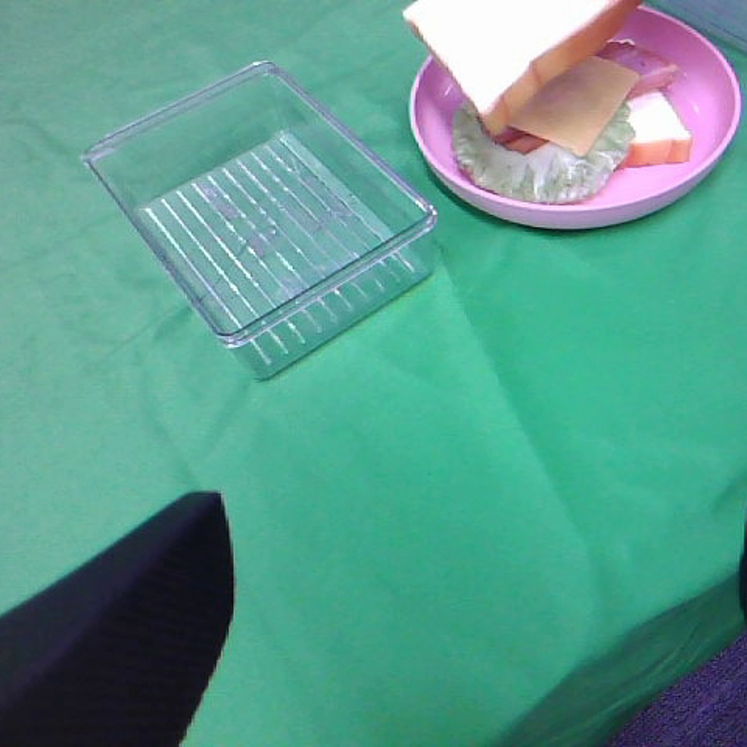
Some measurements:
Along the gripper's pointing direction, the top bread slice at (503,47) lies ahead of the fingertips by 34.5cm.
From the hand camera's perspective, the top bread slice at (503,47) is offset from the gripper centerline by 7.2cm up.
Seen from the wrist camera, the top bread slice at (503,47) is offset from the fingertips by 1.5cm right.
